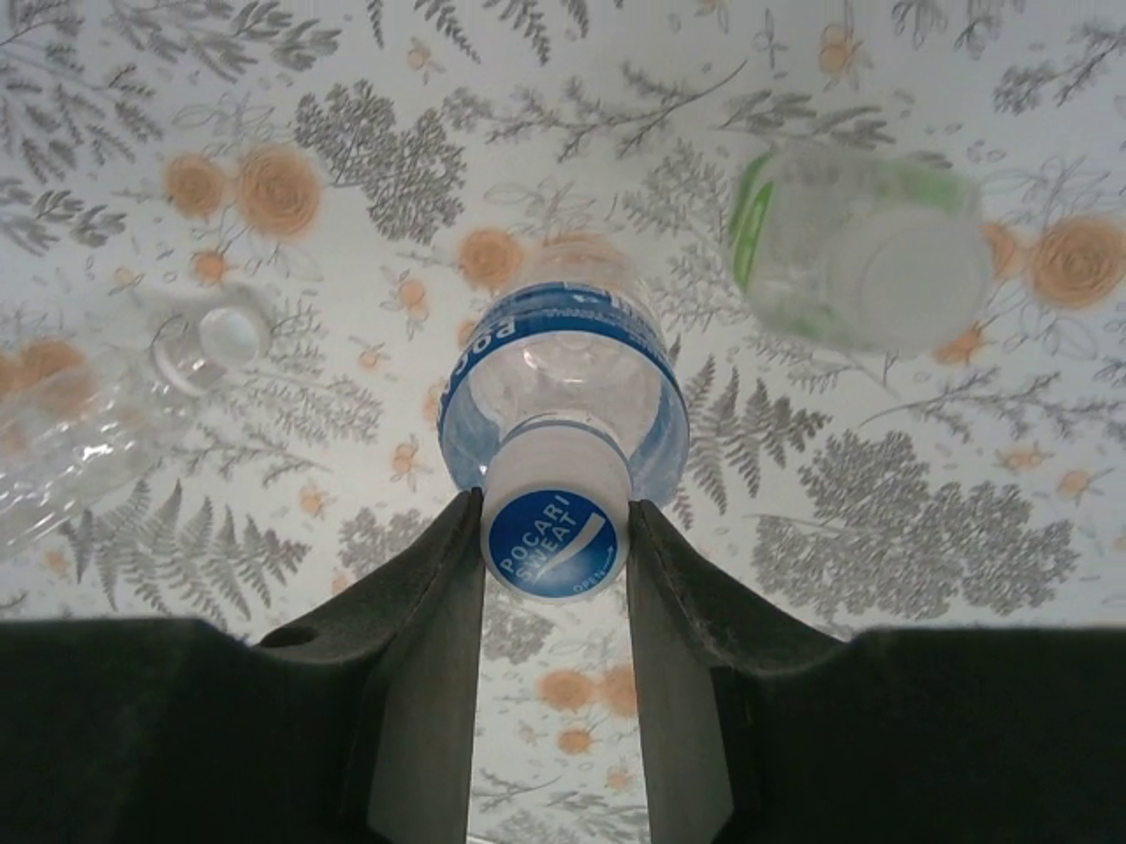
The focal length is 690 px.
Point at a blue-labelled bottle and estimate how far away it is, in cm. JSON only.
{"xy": [565, 421], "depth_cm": 14.3}
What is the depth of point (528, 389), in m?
0.155
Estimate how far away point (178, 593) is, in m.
0.417
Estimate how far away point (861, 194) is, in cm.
17.2
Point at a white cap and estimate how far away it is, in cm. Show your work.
Location: (556, 479)
Endpoints: (550, 602), (561, 423)
Size in pixels = sqrt((561 - 550)^2 + (602 - 423)^2) = 179 px
True size: about 3.5 cm
Distance = focal length * true size / size in pixels = 690 * 3.5 / 179 = 13.5 cm
